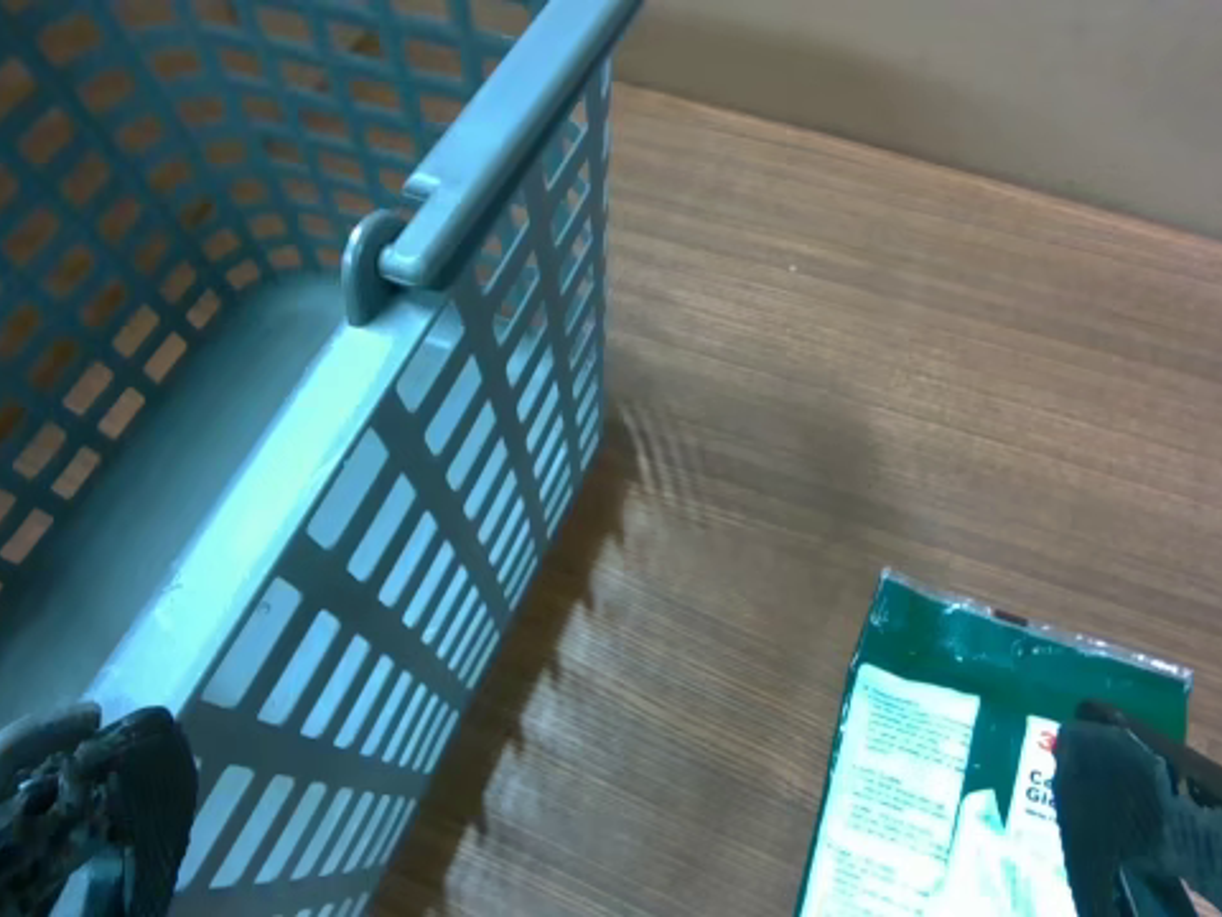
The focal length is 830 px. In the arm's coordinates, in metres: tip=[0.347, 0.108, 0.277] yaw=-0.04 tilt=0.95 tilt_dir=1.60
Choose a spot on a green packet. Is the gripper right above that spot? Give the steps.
Green packet: pixel (971, 678)
Going straight down, the gripper lands at: (688, 863)
Offset right in the picture ≈ 0.125 m
Offset up in the picture ≈ 0.072 m
Picture right, in the arm's axes = (cos(yaw), sin(yaw)) = (cos(-0.04), sin(-0.04)) = (0.999, -0.040)
Picture up, in the arm's axes = (-sin(yaw), cos(yaw)) = (0.040, 0.999)
Move = offset right · picture right + offset up · picture up = 0.125 · (0.999, -0.040) + 0.072 · (0.040, 0.999) = (0.128, 0.067) m
Target = tip + move = (0.347, 0.108) + (0.128, 0.067) = (0.475, 0.175) m
Length of the move = √(0.128² + 0.067²) = 0.144 m
Lined up (within 0.02 m)? 0.144 ≥ 0.02, so no
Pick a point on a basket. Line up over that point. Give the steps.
Basket: pixel (207, 424)
Going straight down, the gripper lands at: (688, 863)
Offset right in the picture ≈ -0.247 m
Offset up in the picture ≈ 0.206 m
Picture right, in the arm's axes = (cos(yaw), sin(yaw)) = (cos(-0.04), sin(-0.04)) = (0.999, -0.040)
Picture up, in the arm's axes = (-sin(yaw), cos(yaw)) = (0.040, 0.999)
Move = offset right · picture right + offset up · picture up = -0.247 · (0.999, -0.040) + 0.206 · (0.040, 0.999) = (-0.239, 0.216) m
Target = tip + move = (0.347, 0.108) + (-0.239, 0.216) = (0.108, 0.324) m
Length of the move = √((-0.239)² + 0.216²) = 0.322 m
Already lined up (within 0.02 m)? 0.322 ≥ 0.02, so no
